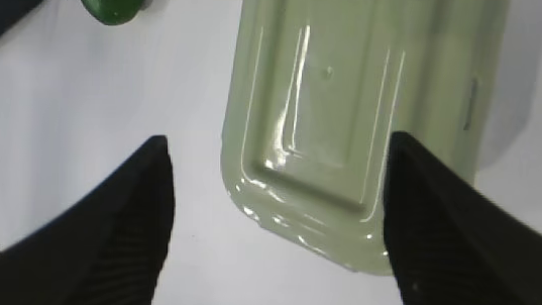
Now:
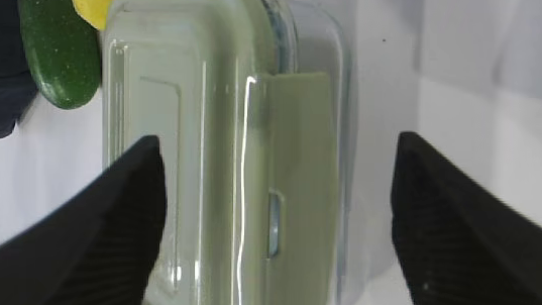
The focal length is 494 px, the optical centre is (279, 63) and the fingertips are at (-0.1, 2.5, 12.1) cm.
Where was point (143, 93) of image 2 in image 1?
out of view
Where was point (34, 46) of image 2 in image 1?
out of view
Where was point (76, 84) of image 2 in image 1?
out of view
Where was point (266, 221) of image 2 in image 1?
[467, 101]
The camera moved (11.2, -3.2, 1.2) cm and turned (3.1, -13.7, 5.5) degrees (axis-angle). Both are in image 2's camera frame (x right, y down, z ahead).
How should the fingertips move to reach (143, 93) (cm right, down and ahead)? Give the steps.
Same point in image 1: out of view, so can't triangulate
Estimated depth ≈ 18.0 cm
Right of the camera = (x − centre x) × depth / focal length = (143 − 279) × 18.0 / 494 = -5.0 cm
Down from the camera = (y − centre y) × depth / focal length = (93 − 63) × 18.0 / 494 = 1.1 cm
Offset = (right, down, depth) − fingertips = (-5.0, 1.1, 18.0) − (-0.1, 2.5, 12.1) = (-4.9, -1.4, 5.9) cm
Between the fingers? no
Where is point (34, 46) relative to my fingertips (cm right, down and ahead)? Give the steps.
Same point in image 1: out of view, so can't triangulate
Estimated depth ≈ 33.1 cm
Right of the camera = (x − centre x) × depth / focal length = (34 − 279) × 33.1 / 494 = -16.4 cm
Down from the camera = (y − centre y) × depth / focal length = (46 − 63) × 33.1 / 494 = -1.1 cm
Offset = (right, down, depth) − fingertips = (-16.4, -1.1, 33.1) − (-0.1, 2.5, 12.1) = (-16.3, -3.6, 21.0) cm
Between the fingers? no
